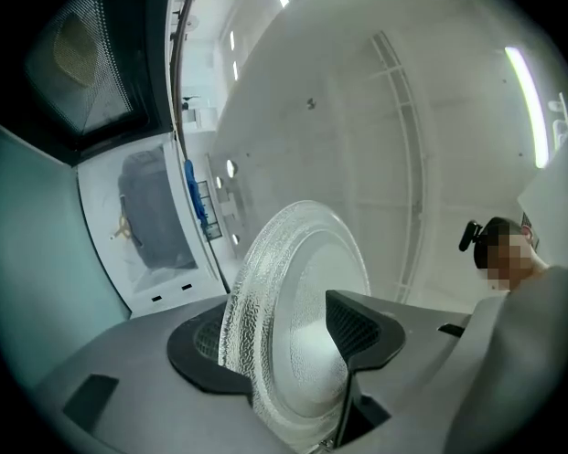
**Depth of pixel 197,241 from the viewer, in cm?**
Along the camera's viewing axis, pixel 197,241 is 28 cm out.

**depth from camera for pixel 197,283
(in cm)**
The depth of pixel 197,283 is 30 cm.

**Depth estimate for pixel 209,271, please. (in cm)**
From where the picture was taken, pixel 209,271 is about 31 cm away.

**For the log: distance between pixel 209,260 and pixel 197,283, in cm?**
The distance from pixel 209,260 to pixel 197,283 is 7 cm.

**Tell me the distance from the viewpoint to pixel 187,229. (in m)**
The camera sees pixel 187,229 at a depth of 0.27 m.

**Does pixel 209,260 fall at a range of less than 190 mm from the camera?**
no

